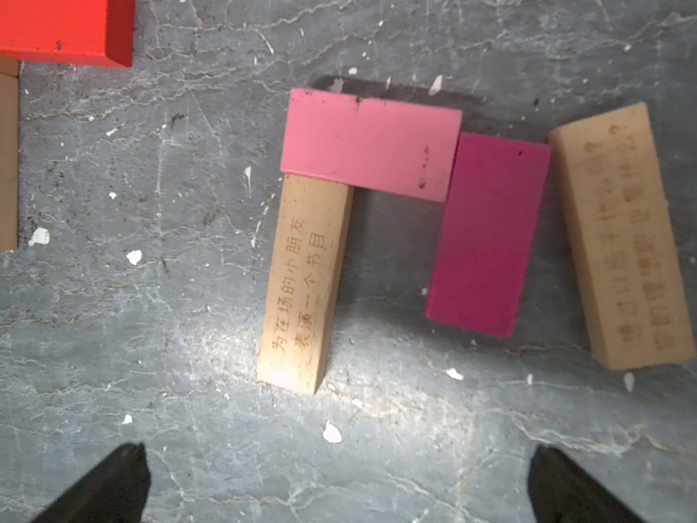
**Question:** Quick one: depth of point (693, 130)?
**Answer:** Close to 129 mm.

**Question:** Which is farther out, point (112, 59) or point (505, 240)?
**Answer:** Point (112, 59), by depth.

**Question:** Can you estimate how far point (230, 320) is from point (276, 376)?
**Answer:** It's about 34 mm.

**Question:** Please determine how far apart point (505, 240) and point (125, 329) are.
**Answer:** I get 165 mm.

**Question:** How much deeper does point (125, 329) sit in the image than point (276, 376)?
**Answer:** 28 mm behind.

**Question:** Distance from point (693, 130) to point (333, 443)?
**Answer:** Roughly 167 mm in a straight line.

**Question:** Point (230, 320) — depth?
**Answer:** About 170 mm.

